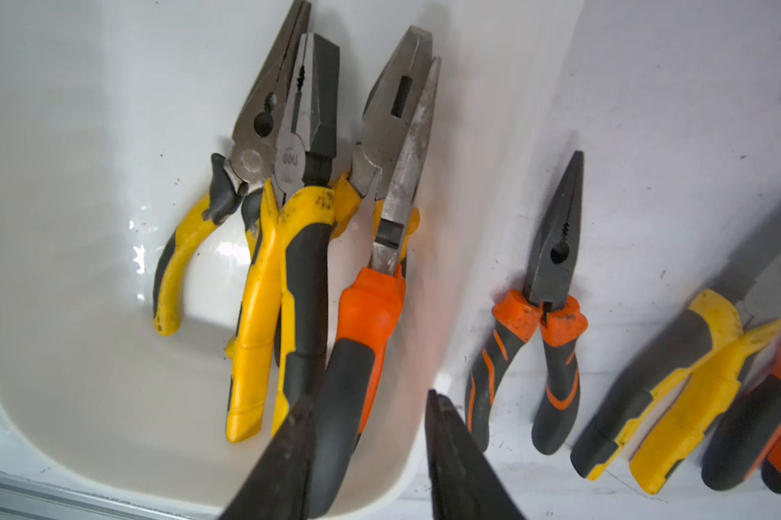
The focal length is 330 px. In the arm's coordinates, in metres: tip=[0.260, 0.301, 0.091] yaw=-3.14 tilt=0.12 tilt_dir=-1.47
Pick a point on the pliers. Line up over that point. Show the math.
Pliers: pixel (704, 348)
Going straight down, the gripper lands at: (374, 375)
Offset right in the image ~ 0.160 m
Offset up in the image ~ -0.025 m (as if seen from straight overhead; perspective puts the point's pixel above the landing spot)
Image right, in the arm's axes = (cos(yaw), sin(yaw)) = (cos(-3.14), sin(-3.14)) = (-1.000, -0.002)
Image up, in the arm's axes = (-sin(yaw), cos(yaw)) = (0.002, -1.000)
Move = offset right * image right + offset up * image up = 0.160 * (-1.000, -0.002) + (-0.025) * (0.002, -1.000) = (-0.160, 0.025) m
Target = tip + move = (0.260, 0.301) + (-0.160, 0.025) = (0.100, 0.326) m
Distance to move = sqrt((-0.160)**2 + 0.025**2) = 0.162 m
Lined up already (within 0.02 m)? 0.162 >= 0.02, so no
